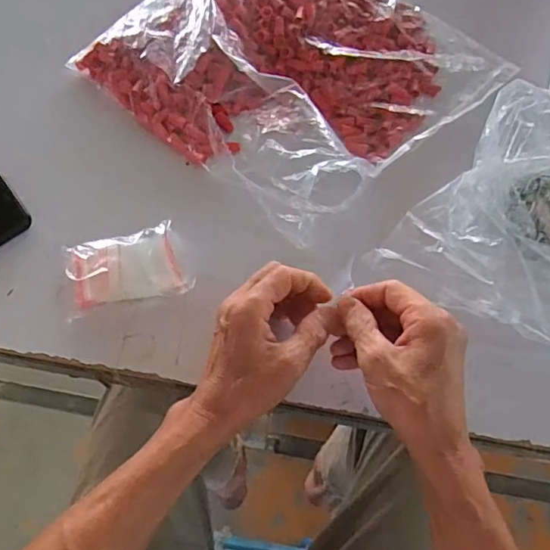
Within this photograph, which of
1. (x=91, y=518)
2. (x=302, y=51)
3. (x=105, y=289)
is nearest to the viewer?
(x=91, y=518)

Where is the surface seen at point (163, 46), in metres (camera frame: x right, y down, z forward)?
(-0.116, -0.237, 0.524)

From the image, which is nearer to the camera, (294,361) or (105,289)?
(294,361)

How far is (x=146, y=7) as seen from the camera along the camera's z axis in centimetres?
56.7

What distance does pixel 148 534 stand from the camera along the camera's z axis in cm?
36.0

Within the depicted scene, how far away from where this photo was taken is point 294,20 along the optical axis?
0.542 metres

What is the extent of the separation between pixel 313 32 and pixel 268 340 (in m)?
0.350

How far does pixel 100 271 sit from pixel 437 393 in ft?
0.960

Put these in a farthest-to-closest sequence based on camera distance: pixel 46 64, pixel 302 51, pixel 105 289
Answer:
pixel 46 64, pixel 302 51, pixel 105 289

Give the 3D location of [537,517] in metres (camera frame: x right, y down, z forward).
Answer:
(0.508, 0.470, 1.075)

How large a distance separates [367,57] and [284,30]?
0.092 meters

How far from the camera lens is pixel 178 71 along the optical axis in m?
0.501

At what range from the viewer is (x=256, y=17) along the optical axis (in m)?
0.543

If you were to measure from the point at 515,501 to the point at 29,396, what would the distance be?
101.5cm

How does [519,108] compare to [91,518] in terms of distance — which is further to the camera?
[519,108]

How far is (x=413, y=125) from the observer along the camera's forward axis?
53.9cm

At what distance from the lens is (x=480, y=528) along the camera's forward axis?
325mm

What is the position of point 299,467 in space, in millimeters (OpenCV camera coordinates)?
(49, 403, 1122)

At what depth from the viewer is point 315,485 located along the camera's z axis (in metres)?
0.931

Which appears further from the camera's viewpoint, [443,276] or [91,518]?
[443,276]

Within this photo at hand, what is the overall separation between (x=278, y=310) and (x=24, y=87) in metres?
0.483

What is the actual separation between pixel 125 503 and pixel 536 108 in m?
0.481

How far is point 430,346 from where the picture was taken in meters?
0.358
